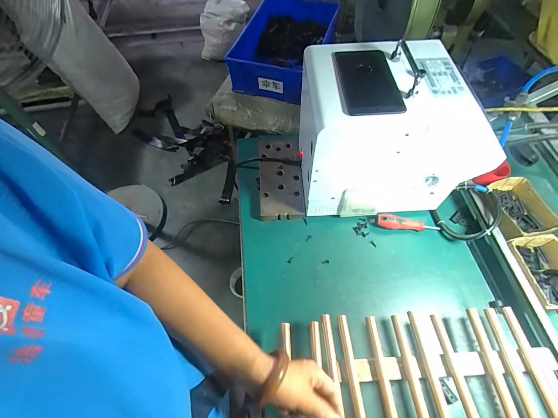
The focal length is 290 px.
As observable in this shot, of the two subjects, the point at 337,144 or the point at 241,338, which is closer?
the point at 241,338

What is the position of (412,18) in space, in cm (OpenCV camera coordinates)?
(33.6, -48.0, 72.6)

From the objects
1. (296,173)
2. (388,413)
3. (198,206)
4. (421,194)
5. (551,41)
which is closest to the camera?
(388,413)

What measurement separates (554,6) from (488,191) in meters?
0.826

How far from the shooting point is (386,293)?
0.594 metres

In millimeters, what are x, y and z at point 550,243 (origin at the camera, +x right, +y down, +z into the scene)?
(564, 71, 597)

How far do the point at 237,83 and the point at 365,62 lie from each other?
917 mm

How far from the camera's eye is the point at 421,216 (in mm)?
693

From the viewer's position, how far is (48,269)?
0.192 metres

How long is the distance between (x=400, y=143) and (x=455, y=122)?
0.277 feet

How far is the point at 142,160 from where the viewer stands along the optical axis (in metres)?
1.998

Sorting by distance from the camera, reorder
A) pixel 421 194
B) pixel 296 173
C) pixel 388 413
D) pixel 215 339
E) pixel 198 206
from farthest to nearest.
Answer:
pixel 198 206 → pixel 296 173 → pixel 421 194 → pixel 388 413 → pixel 215 339

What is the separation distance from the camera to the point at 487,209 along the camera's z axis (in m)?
0.626

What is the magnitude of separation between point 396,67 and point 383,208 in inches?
11.42

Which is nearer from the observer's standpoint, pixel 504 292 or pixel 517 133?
pixel 504 292

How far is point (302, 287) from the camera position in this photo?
602 mm

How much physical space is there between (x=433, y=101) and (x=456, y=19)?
2.627ft

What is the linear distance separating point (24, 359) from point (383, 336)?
21.26 inches

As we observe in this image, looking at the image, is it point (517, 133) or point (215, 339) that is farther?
point (517, 133)

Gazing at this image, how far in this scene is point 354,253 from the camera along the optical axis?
63.7 centimetres

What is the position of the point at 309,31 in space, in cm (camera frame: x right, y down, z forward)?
(16.1, -93.2, 151.2)

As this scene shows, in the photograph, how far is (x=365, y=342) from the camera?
0.538 m

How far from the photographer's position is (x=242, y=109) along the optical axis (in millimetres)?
1230
